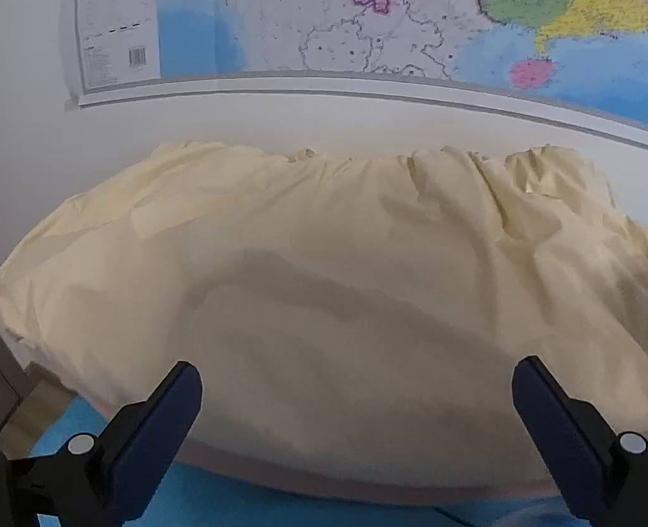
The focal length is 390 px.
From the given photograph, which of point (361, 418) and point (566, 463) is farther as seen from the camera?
point (361, 418)

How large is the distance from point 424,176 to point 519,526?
0.737ft

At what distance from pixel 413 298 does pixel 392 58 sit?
228 mm

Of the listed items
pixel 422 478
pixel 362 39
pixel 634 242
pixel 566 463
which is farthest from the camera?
pixel 362 39

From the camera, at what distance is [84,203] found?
0.958 feet

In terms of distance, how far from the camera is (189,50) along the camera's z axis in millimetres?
328

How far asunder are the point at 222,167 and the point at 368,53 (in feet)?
0.516

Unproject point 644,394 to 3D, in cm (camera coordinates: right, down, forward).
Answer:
(16.0, 6.8, 13.6)

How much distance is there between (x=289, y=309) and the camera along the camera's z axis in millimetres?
171

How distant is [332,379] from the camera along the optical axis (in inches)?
5.97

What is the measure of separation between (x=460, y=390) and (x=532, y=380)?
57 millimetres

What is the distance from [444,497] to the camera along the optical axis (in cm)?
16.2

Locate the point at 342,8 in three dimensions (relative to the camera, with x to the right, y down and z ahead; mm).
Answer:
(11, -215, 275)

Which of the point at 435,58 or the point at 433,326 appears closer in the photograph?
the point at 433,326

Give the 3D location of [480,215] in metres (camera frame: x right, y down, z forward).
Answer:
(0.090, -0.028, 0.208)

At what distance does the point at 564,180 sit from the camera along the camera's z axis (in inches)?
8.68

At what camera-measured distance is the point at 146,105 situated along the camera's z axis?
378mm

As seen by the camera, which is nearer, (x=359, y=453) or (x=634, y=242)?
(x=359, y=453)

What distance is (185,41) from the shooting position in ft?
1.059

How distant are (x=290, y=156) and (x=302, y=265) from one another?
8.23 inches

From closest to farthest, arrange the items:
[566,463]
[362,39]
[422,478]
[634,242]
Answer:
[566,463]
[422,478]
[634,242]
[362,39]

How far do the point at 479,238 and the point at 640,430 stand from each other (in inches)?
5.52

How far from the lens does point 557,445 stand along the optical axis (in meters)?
0.071
